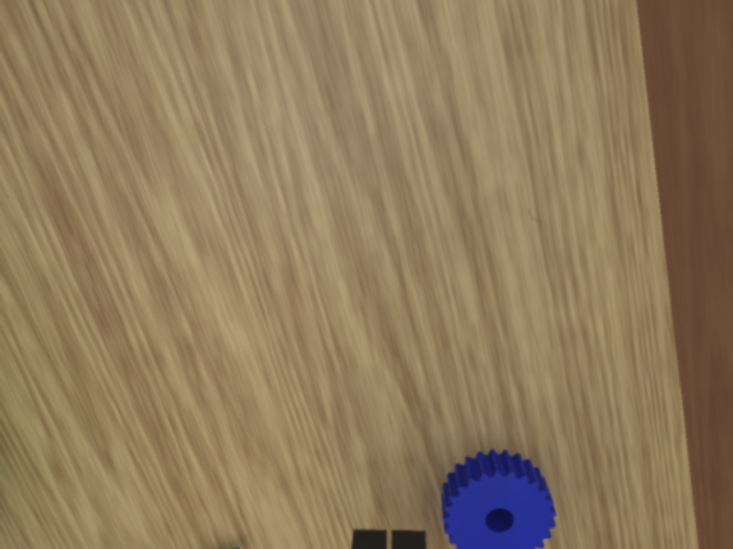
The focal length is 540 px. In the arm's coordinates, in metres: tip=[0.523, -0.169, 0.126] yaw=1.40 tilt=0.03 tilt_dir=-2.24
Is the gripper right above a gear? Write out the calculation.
Gear: pixel (489, 492)
Spot straight below the gripper: (396, 429)
Gap right in the picture ≈ 0.030 m
Gap up in the picture ≈ -0.013 m
Picture right, in the arm's axes = (cos(yaw), sin(yaw)) = (cos(1.40), sin(1.40)) = (0.170, 0.985)
Picture up, in the arm's axes = (-sin(yaw), cos(yaw)) = (-0.985, 0.170)
Move = gap right · picture right + gap up · picture up = 0.030 · (0.170, 0.985) + (-0.013) · (-0.985, 0.170) = (0.018, 0.027) m
Target = tip + move = (0.523, -0.169) + (0.018, 0.027) = (0.541, -0.142) m
Length of the move = √(0.018² + 0.027²) = 0.032 m
Lined up (within 0.02 m)? 0.032 ≥ 0.02, so no
